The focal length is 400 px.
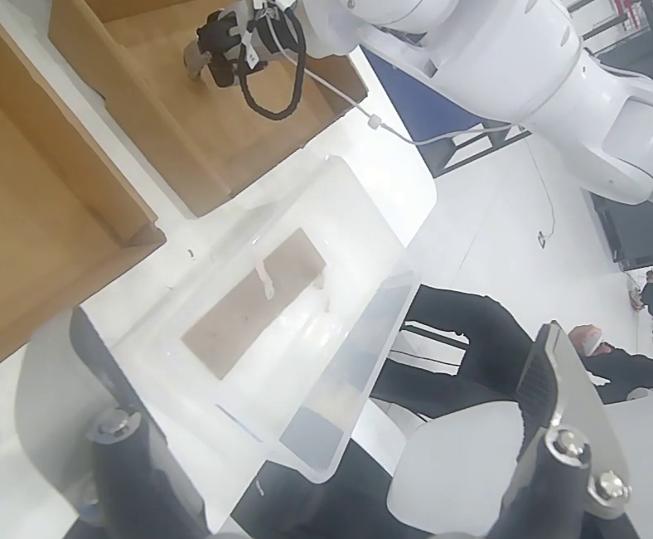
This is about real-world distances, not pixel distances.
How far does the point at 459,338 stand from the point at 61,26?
1540 millimetres

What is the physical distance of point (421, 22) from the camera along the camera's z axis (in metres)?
0.31

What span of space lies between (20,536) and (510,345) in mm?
1212

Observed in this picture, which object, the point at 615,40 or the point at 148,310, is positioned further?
the point at 615,40

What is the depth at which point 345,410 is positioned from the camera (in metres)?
0.41

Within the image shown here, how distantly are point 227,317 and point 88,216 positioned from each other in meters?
0.16

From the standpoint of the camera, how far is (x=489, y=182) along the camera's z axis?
2.77 meters

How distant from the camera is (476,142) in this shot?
2.41m

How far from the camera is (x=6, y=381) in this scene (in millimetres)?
296

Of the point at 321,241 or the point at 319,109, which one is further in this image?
the point at 319,109

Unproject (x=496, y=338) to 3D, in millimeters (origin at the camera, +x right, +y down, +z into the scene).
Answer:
(536, 216, 1206)

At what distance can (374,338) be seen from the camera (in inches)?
19.68

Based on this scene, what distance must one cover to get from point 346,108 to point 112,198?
342mm

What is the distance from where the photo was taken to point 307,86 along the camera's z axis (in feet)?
2.00

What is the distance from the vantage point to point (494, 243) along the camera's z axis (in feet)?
8.49

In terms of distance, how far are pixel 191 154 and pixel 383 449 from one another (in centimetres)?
83.1

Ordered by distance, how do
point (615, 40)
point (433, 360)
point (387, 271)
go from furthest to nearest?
point (615, 40) > point (433, 360) > point (387, 271)

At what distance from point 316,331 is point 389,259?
138 millimetres

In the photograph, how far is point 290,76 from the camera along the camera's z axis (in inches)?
23.20

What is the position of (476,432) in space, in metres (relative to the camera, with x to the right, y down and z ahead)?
(0.180, 0.195, 0.450)

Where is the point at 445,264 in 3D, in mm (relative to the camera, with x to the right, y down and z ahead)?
(638, -25, 2116)

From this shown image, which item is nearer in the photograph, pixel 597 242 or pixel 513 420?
pixel 513 420

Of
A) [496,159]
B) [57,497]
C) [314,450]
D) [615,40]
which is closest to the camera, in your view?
[57,497]
